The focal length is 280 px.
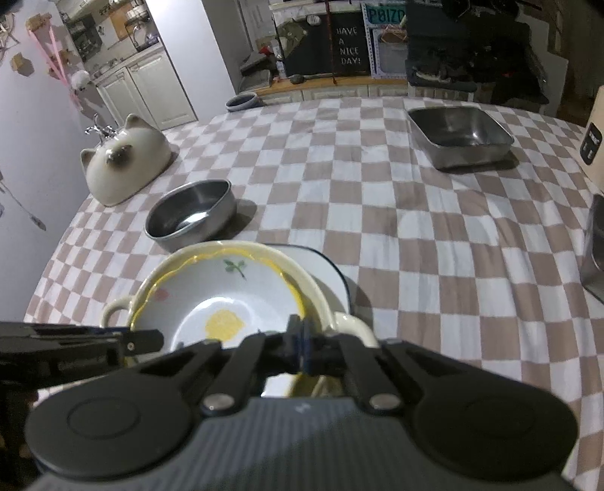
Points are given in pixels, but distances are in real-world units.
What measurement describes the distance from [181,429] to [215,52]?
223.4 cm

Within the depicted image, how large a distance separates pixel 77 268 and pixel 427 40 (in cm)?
192.5

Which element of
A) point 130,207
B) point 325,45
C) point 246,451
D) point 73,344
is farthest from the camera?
point 325,45

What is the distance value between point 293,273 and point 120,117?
116.51 inches

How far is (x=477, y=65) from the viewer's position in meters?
1.135

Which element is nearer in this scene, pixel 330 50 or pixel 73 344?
pixel 73 344

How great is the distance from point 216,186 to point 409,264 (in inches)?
9.31

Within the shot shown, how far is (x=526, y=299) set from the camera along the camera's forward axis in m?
0.203

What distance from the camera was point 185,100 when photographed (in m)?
1.961

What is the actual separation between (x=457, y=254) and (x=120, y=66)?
276.3 cm

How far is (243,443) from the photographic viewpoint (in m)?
0.044

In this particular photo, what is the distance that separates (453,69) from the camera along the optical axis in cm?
115.9

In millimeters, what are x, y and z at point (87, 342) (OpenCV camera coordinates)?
(-115, 46, 111)

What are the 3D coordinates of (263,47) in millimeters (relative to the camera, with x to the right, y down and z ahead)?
(-331, -1745, 1860)

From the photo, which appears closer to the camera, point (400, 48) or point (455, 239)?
point (455, 239)

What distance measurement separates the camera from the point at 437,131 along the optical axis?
1.160 feet

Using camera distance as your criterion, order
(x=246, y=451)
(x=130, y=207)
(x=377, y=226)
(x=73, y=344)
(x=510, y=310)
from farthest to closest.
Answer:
(x=130, y=207), (x=377, y=226), (x=510, y=310), (x=73, y=344), (x=246, y=451)

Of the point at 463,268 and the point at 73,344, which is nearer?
the point at 73,344

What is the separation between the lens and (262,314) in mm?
219

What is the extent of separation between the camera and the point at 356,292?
249 mm

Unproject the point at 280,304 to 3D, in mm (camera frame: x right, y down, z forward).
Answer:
(-17, 37, 210)

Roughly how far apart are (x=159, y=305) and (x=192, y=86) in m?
2.261

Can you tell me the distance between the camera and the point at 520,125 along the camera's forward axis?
0.351 meters
